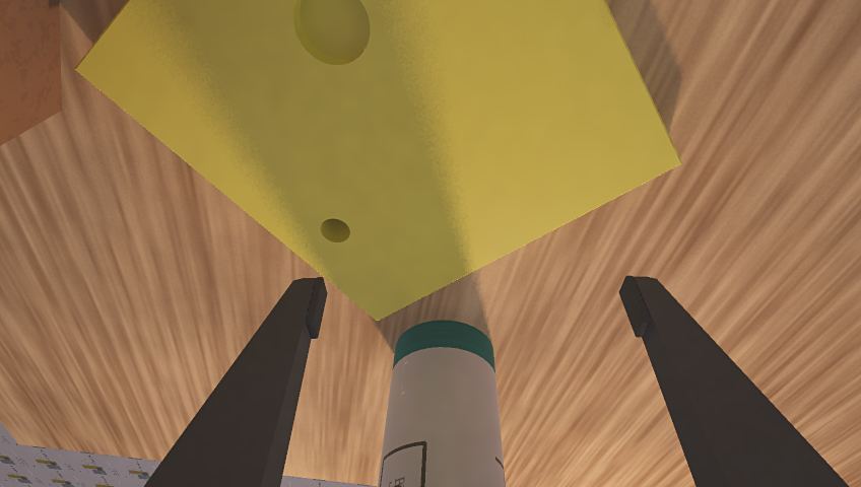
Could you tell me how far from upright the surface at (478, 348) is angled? 0°
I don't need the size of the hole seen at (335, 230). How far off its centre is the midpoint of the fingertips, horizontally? 1.8 in
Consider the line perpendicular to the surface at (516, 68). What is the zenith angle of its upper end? 0°
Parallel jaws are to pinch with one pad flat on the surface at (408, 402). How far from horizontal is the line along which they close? 0°
